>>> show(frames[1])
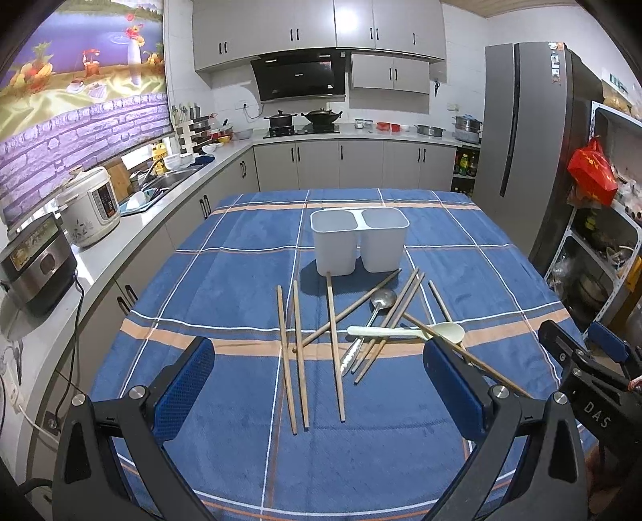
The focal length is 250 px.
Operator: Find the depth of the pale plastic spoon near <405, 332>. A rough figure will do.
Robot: 31 cm.
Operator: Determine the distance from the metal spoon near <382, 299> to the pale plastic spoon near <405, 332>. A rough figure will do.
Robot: 7 cm.
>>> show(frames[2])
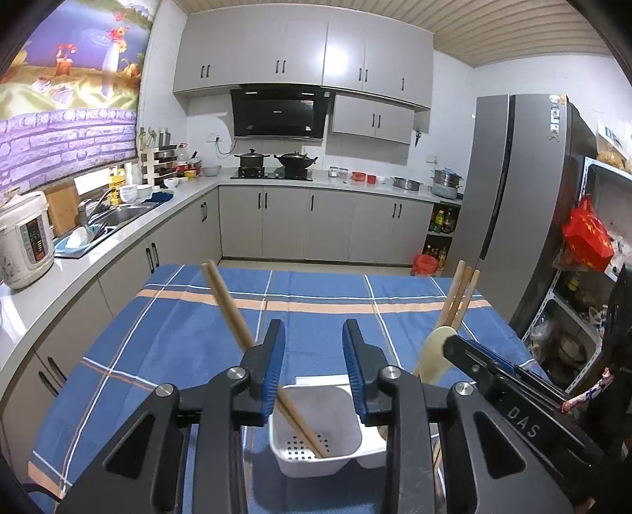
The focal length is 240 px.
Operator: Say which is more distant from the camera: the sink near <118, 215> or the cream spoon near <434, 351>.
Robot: The sink.
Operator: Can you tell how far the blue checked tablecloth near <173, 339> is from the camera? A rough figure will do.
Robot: 33 cm.
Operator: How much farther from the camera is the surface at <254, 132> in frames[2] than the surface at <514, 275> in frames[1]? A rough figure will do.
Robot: 170 cm.
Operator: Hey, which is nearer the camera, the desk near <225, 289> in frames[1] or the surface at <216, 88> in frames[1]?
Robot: The desk near <225, 289> in frames[1].
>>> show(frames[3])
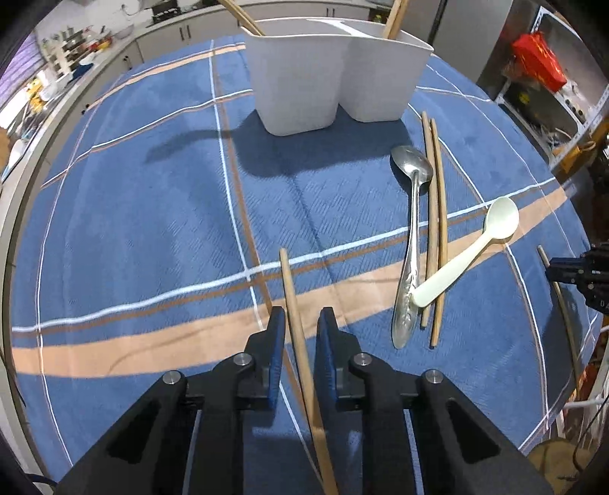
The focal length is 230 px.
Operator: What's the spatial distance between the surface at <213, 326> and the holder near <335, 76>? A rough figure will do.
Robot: 19 cm.
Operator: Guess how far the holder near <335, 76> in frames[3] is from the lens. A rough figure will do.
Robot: 14 cm.
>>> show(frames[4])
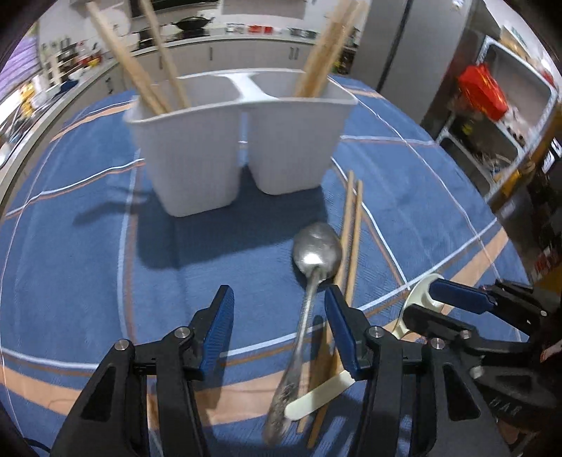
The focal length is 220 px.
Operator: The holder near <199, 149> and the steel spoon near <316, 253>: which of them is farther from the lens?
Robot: The steel spoon.
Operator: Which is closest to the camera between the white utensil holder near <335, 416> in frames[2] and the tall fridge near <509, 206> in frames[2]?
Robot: The white utensil holder.
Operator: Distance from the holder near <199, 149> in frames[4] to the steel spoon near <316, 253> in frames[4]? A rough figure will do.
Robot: 11 cm.
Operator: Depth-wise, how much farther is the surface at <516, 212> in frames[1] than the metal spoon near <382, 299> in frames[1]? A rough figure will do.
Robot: 94 cm.
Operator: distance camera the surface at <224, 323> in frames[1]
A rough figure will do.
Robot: 35 cm.
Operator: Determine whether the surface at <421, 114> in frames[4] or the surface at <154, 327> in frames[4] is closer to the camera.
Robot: The surface at <154, 327> in frames[4].
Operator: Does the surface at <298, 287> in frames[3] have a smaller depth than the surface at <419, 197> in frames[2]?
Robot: Yep.
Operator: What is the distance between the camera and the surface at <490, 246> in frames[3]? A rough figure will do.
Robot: 15 cm.
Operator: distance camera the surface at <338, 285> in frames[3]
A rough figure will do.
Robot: 14 cm.
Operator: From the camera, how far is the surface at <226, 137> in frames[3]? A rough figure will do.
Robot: 18 cm.
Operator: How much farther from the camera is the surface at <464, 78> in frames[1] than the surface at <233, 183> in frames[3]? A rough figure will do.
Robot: 171 cm.
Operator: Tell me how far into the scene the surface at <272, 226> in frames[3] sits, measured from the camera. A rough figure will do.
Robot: 15 cm.
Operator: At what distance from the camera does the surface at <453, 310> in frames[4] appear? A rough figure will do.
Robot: 15 cm.
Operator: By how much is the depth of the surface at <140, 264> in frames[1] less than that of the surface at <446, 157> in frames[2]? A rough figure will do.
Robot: 168 cm.
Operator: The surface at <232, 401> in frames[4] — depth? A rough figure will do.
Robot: 10 cm.
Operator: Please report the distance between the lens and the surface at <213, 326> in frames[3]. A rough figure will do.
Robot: 12 cm.
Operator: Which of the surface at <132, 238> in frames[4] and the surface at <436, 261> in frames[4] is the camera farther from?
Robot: The surface at <436, 261> in frames[4].
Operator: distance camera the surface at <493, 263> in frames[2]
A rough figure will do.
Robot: 134 cm.
